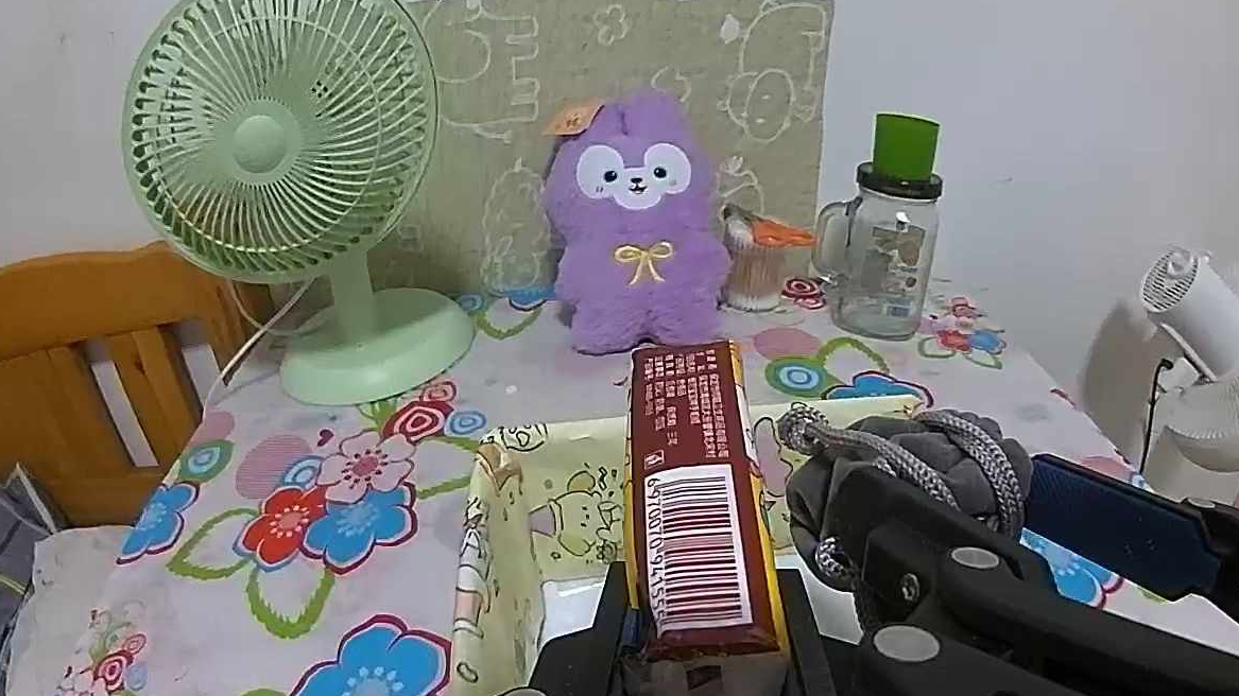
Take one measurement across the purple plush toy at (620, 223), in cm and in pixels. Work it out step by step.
Physical span ≈ 12.1 cm
Endpoints: (559, 232), (710, 211)
Span in the image = √((710 − 559)² + (232 − 211)²) = 152 px
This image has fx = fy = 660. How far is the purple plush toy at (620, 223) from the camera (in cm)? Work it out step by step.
Depth = focal length × physical span / span in the image = 660 × 12.1 / 152 = 52.5 cm
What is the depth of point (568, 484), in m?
0.27
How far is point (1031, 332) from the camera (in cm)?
74.6
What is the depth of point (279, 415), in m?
0.42
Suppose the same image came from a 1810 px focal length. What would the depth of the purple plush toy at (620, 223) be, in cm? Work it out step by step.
Depth = focal length × physical span / span in the image = 1810 × 12.1 / 152 = 144.1 cm
